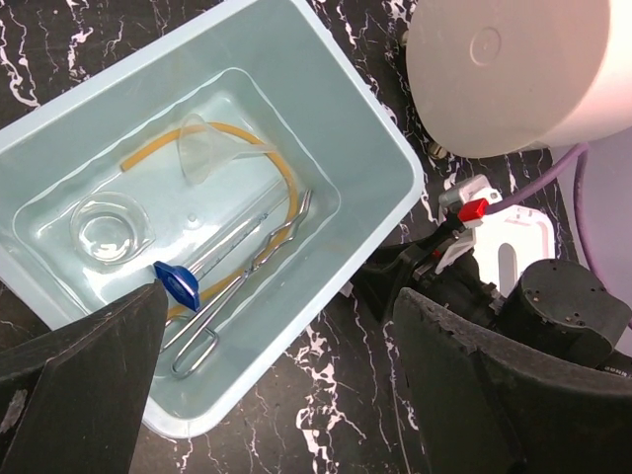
Prompt: Moving sideways, through which edge could the blue cap at (179, 280) leave the frame only after the longer trip: right or left?
Response: right

Prompt: If a tag for the gripper must sit beside it facing away from the blue cap at (179, 280), should it go on the gripper's right or left side?
Response: right

